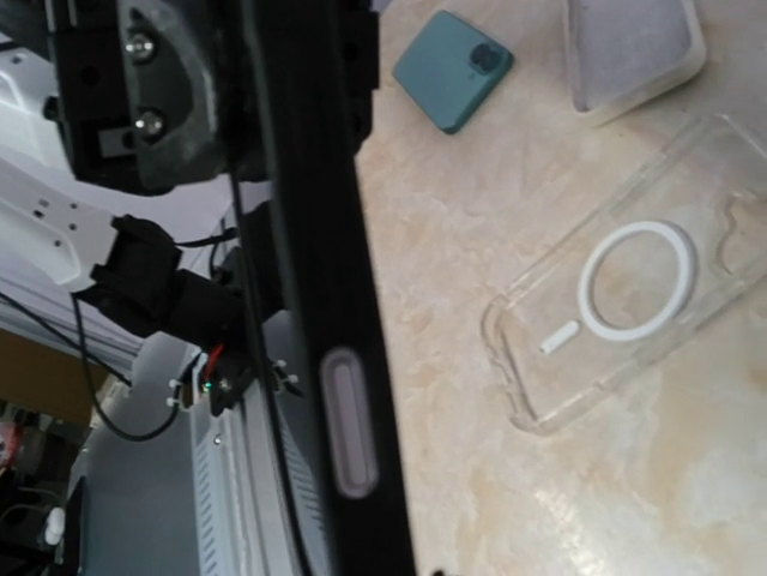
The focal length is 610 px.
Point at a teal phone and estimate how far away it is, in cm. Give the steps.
Pixel: (453, 65)
Endpoints: (419, 105), (480, 31)
Size in the image = √((480 - 419)² + (105 - 31)²) = 96 px
True size ≈ 7.0 cm
Depth = focal length · true size / size in the image = 610 · 7.0 / 96 = 44.5 cm
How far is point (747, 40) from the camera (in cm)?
24.3
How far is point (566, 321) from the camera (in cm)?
26.9
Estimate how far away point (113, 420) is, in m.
0.793
